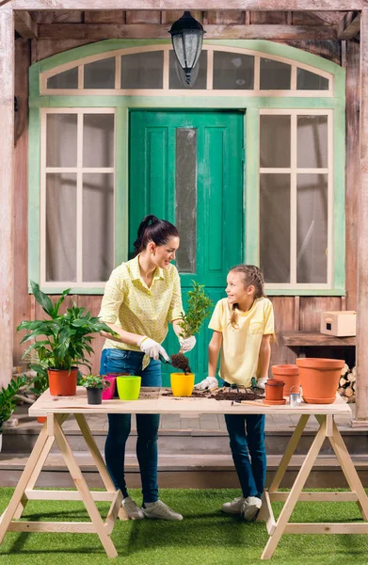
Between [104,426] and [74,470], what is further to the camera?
[104,426]

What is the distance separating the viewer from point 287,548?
443 centimetres

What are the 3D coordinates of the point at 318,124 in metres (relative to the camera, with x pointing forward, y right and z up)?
(7.16, 1.15, 1.35)

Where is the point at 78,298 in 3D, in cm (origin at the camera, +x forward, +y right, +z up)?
(719, -91, -13)

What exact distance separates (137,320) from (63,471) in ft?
4.33

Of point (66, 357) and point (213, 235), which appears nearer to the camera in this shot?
point (66, 357)

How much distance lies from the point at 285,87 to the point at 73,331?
3697 mm

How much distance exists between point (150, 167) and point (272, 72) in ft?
4.30

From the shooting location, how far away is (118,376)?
443cm

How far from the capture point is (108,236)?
7.21 m

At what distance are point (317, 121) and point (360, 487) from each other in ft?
12.0

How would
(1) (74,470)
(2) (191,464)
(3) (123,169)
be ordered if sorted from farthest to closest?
(3) (123,169), (2) (191,464), (1) (74,470)

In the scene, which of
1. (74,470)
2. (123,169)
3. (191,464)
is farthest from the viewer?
(123,169)

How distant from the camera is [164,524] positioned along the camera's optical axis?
15.7 feet

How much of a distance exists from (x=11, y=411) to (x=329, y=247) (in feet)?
10.1

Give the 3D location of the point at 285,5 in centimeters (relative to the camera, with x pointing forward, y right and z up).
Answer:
(579, 70, 192)

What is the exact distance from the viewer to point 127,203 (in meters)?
7.11

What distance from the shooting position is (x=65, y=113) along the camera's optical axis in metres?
7.15

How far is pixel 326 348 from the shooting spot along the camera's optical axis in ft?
23.3

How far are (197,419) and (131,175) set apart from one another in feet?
7.21

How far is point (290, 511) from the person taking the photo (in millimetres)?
4293

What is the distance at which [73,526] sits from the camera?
4.37 meters

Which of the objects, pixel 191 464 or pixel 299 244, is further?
pixel 299 244
